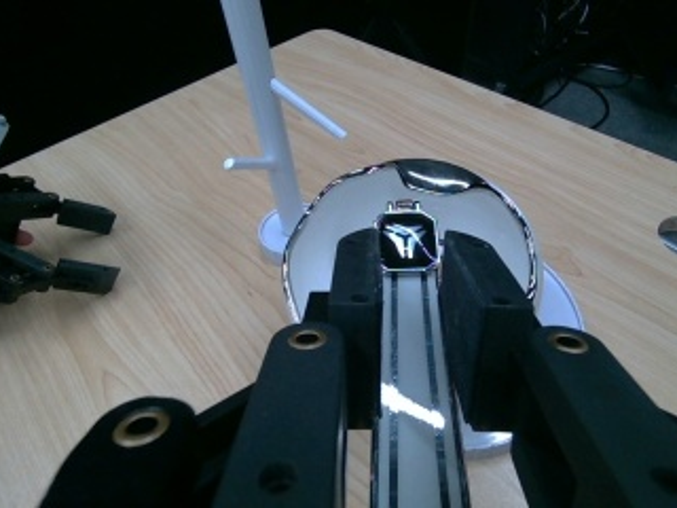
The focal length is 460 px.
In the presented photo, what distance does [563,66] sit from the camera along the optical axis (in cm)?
165.0

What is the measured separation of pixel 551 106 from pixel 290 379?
1.799 meters

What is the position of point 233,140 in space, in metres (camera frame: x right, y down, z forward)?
(-0.107, -0.117, 0.486)

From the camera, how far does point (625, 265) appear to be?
0.320 metres

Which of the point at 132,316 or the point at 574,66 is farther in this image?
the point at 574,66

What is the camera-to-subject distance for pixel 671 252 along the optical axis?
1.059 ft

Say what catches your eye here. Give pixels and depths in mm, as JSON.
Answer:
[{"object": "wristwatch", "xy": [405, 318], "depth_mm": 96}]

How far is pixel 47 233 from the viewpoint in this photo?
0.418 metres

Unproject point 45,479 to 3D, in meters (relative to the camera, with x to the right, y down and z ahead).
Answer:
(-0.167, 0.129, 0.274)

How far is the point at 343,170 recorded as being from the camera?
431mm

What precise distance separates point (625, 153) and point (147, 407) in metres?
0.460

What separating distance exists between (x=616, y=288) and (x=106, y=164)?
0.476 m

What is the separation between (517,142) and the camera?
1.407ft

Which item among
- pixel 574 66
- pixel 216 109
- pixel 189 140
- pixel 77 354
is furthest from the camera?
pixel 574 66

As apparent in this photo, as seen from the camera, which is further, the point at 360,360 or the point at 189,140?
the point at 189,140

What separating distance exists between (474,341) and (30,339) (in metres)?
0.363

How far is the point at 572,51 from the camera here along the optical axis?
5.268 ft

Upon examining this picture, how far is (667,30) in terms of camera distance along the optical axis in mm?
1283
